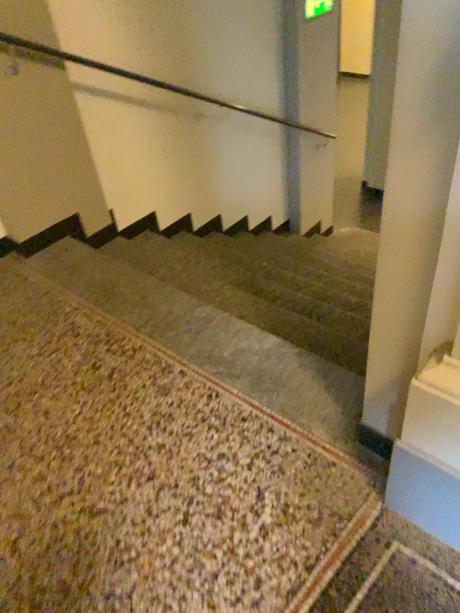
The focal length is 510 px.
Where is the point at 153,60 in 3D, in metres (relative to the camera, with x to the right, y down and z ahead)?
(-0.44, -1.39, 2.93)

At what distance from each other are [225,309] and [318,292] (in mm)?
750

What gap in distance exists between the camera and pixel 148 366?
1909 mm

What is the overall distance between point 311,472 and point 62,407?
0.90 meters

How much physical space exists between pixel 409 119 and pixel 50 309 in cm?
179

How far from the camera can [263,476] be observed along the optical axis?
1495 millimetres

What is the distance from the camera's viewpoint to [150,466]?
156 centimetres

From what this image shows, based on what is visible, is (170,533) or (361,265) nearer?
(170,533)

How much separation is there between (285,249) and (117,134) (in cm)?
154

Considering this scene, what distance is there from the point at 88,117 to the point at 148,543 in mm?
2198

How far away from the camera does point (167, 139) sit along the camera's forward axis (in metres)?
3.25

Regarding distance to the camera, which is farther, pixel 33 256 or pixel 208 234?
pixel 208 234

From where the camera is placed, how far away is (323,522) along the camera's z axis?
1.37m

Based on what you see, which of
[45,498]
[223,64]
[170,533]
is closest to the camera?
[170,533]

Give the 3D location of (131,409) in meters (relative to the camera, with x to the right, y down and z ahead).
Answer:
(-0.34, 0.38, 1.75)

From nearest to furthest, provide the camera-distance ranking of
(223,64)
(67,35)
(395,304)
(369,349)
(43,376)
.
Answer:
(395,304), (369,349), (43,376), (67,35), (223,64)

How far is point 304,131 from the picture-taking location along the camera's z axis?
13.6 ft

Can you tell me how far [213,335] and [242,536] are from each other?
2.66ft

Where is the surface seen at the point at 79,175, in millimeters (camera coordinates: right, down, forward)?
(-792, -662, 2674)

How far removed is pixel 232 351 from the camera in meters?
1.91

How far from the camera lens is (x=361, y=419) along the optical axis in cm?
146

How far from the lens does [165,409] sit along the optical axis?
1.74 m

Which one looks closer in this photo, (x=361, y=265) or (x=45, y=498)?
(x=45, y=498)
